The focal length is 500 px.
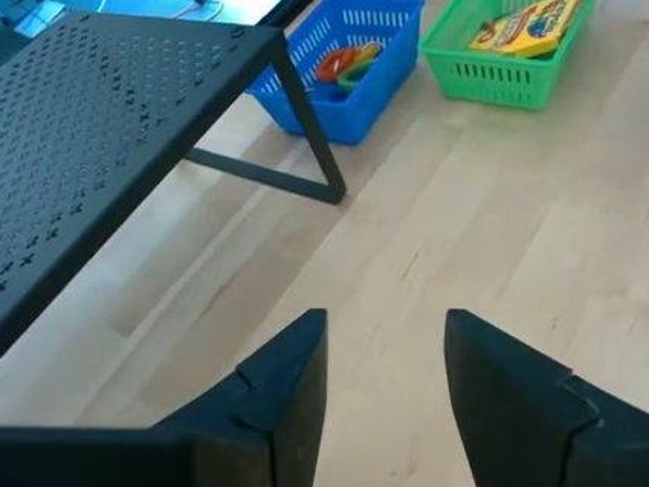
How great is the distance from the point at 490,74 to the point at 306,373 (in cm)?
37.6

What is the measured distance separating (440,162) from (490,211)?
6.7 centimetres

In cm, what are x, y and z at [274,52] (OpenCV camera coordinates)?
(-3.0, -11.3, 29.3)

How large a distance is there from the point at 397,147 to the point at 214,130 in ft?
0.673

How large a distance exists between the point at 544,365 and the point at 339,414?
24.3cm

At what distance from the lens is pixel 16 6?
3142mm

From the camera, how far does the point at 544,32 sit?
392 millimetres

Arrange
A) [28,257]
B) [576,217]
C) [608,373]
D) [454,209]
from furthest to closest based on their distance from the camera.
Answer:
[454,209] > [576,217] > [608,373] > [28,257]

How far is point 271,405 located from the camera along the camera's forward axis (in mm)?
64

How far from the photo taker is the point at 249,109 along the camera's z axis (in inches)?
20.70

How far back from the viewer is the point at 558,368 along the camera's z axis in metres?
0.076

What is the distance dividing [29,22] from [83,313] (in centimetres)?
330.5

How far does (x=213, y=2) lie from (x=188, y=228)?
8.739ft

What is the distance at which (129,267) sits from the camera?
0.436 m

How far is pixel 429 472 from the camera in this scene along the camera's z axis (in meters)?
0.268

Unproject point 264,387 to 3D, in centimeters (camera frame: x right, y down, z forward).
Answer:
(-0.8, 2.0, 6.9)

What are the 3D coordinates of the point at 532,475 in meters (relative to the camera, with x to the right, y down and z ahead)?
(0.029, 0.032, 0.067)

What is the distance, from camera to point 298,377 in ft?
0.236

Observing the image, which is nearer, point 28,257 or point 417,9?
point 28,257

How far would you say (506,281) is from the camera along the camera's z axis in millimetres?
321

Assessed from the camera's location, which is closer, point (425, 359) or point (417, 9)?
point (425, 359)

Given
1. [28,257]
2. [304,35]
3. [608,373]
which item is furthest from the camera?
[304,35]

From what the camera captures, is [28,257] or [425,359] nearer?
[28,257]
